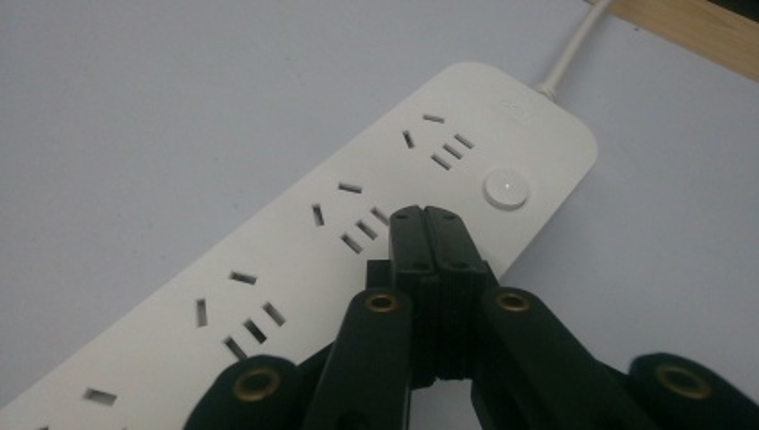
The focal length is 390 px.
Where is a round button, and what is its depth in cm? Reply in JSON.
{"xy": [507, 190], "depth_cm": 12.5}
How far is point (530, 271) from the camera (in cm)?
14.7
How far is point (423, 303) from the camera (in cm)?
7.5
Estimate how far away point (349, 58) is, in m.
0.198
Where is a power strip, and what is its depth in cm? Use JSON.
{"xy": [478, 151], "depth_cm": 13.4}
